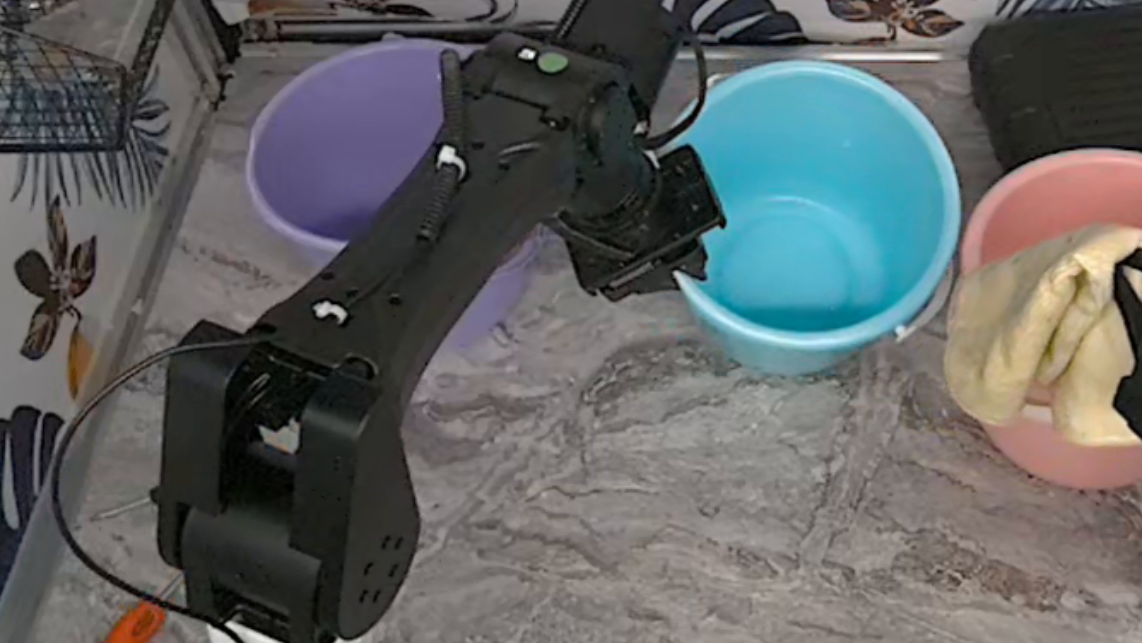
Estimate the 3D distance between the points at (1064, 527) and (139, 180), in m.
0.859
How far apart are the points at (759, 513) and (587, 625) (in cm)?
14.8
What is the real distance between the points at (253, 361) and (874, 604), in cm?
52.8
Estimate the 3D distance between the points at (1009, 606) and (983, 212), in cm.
27.9
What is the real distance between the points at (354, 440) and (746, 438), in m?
0.523
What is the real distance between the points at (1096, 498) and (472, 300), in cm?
55.1
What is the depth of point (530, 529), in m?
0.939
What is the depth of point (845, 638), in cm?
88.7
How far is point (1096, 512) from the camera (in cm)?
94.8
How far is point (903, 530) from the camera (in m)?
0.938
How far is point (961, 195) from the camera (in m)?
0.892
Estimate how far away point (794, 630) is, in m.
0.891
